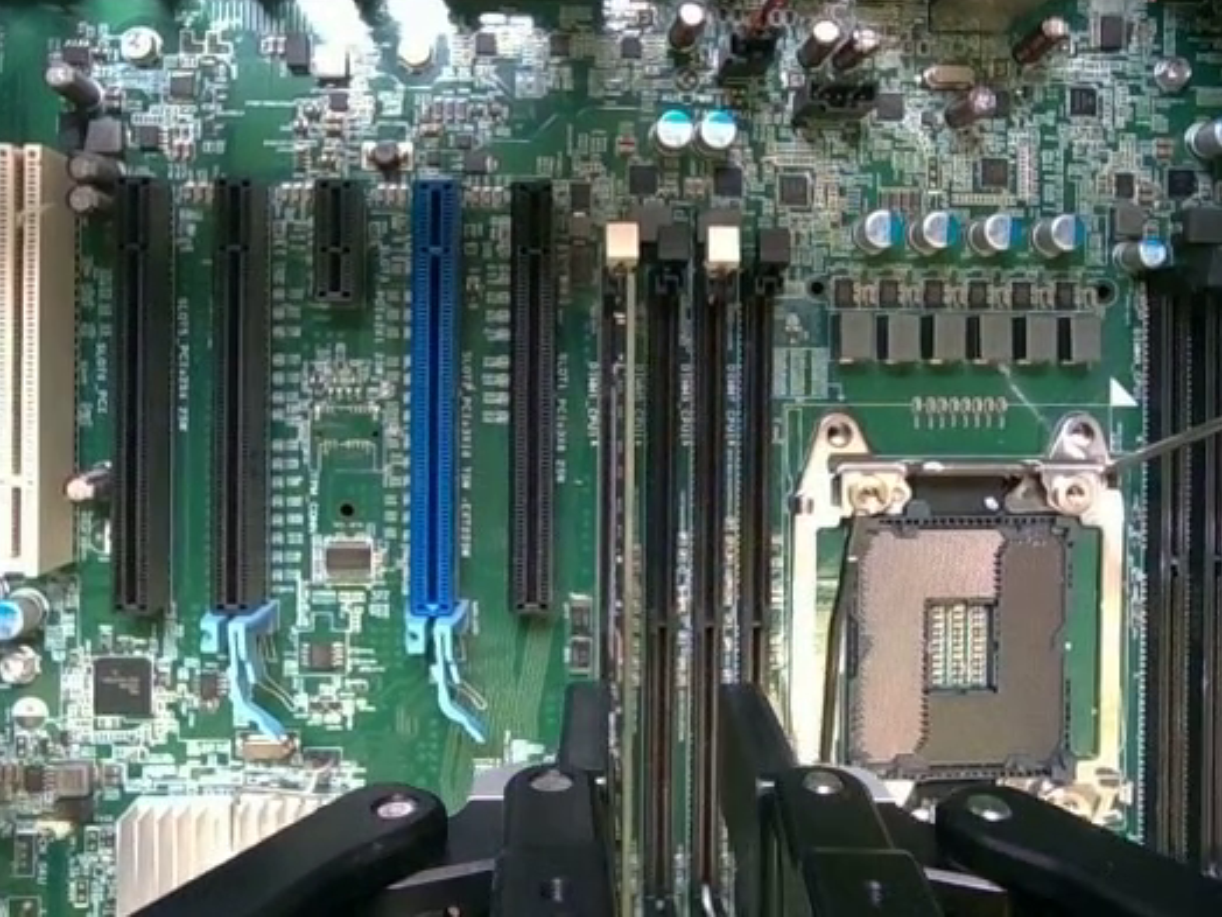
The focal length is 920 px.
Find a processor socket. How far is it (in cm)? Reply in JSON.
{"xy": [959, 626], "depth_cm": 20.4}
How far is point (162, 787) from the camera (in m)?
0.20
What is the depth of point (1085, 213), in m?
0.21
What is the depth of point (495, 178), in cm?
20.0
